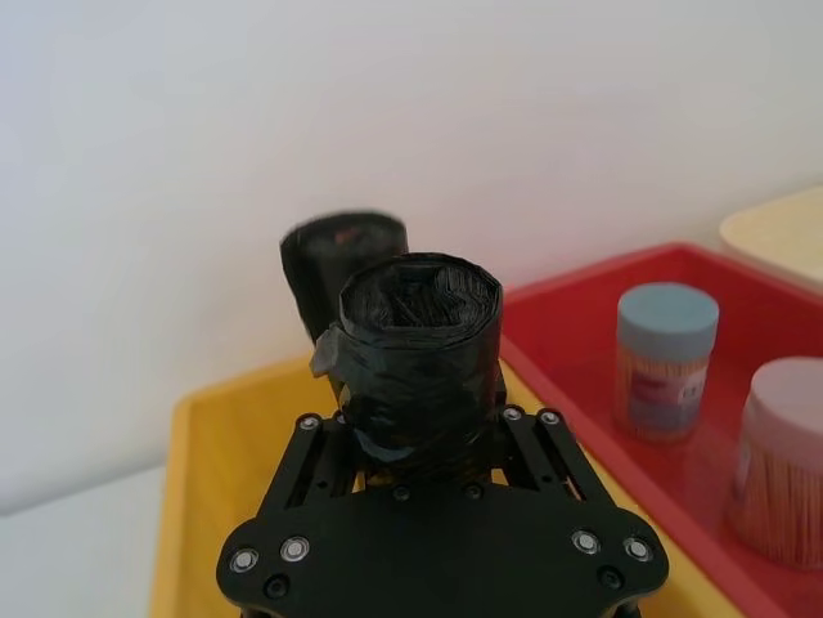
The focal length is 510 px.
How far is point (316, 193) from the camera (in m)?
0.302
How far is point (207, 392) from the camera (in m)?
0.313
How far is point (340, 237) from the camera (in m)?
0.216
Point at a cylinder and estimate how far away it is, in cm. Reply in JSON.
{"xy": [666, 321], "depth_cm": 25.4}
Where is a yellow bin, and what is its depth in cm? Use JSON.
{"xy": [233, 428], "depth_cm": 30.9}
